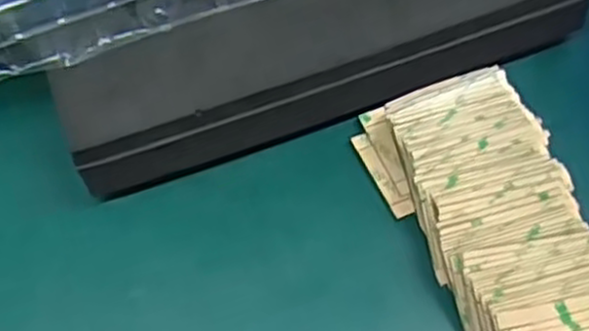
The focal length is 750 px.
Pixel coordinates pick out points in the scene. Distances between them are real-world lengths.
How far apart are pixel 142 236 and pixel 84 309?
3.6 centimetres

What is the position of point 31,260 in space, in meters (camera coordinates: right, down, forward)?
(-0.102, 0.037, 0.288)

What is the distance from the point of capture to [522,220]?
275 millimetres

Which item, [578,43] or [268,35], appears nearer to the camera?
[268,35]

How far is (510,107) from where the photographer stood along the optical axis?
0.300m

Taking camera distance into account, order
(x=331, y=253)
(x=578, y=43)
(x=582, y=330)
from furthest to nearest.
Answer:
(x=578, y=43), (x=331, y=253), (x=582, y=330)

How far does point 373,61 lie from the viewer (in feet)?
0.978

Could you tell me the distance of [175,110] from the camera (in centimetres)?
28.1

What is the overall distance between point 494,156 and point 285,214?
0.083 metres

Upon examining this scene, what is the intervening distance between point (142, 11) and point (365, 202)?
11.7 centimetres

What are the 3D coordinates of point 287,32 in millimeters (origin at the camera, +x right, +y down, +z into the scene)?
(-3, -52, 300)

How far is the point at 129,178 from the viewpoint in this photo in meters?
0.288

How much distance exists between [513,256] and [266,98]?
0.355ft

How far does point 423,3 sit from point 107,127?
135 millimetres

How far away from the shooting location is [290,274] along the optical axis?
0.941 feet

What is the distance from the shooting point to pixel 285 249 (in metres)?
0.291

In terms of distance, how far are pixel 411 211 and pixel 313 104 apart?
5.7 centimetres

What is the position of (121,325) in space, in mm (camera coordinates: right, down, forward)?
(-65, 60, 277)

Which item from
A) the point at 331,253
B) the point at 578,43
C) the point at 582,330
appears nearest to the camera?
the point at 582,330

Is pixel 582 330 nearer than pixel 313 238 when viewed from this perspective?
Yes

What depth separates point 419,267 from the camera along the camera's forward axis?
11.27 inches

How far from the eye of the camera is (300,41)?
29.8 centimetres

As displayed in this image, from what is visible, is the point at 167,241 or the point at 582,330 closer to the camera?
the point at 582,330
